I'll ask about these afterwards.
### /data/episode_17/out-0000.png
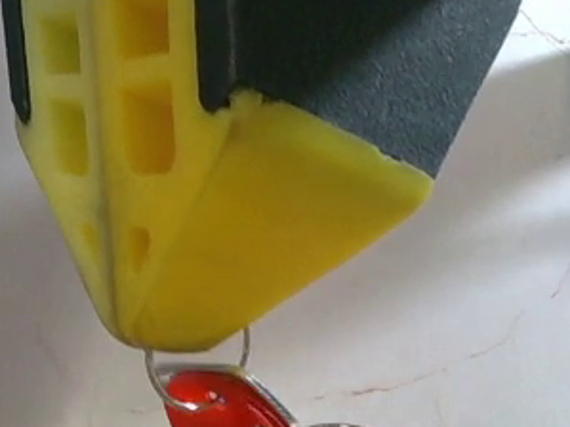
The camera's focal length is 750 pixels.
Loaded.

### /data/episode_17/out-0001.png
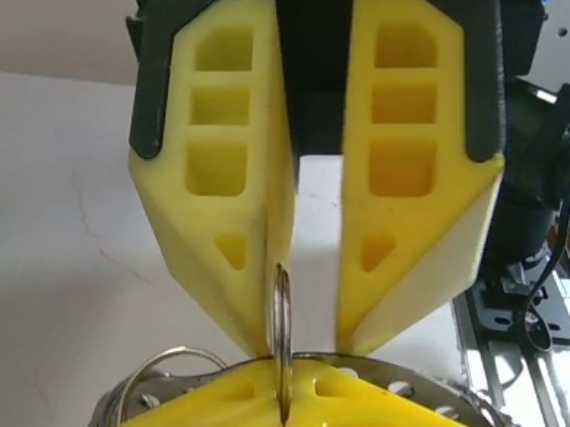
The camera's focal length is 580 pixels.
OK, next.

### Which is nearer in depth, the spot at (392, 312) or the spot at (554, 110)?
The spot at (392, 312)

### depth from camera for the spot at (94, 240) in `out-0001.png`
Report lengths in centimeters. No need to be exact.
45 cm

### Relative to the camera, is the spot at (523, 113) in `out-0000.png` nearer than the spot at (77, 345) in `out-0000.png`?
No

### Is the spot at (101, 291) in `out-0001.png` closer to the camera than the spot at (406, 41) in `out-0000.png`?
No

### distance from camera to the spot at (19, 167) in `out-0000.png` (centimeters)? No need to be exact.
41 cm

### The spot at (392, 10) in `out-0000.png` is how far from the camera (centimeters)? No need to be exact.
9 cm

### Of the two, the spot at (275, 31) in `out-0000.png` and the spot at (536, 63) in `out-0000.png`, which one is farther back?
The spot at (536, 63) in `out-0000.png`

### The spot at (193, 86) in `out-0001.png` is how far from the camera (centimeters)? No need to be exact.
10 cm

